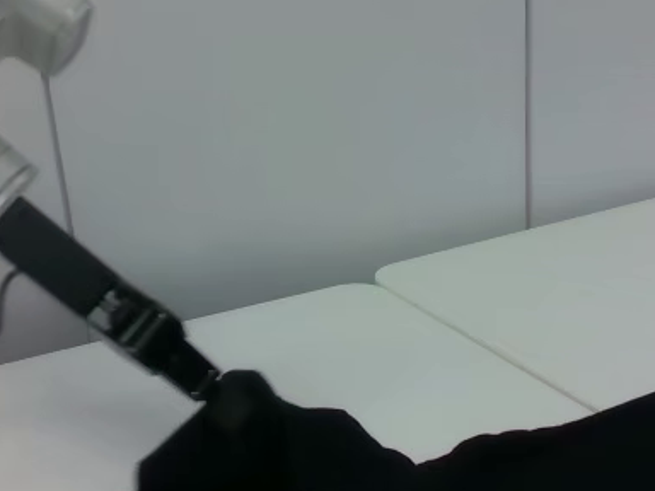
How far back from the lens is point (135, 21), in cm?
75.7 cm
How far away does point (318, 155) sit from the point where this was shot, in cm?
84.1 cm
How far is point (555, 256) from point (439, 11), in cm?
22.0 cm
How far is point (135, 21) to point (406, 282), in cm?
28.4 cm
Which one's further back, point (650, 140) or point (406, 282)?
point (650, 140)
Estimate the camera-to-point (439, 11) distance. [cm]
83.9 cm
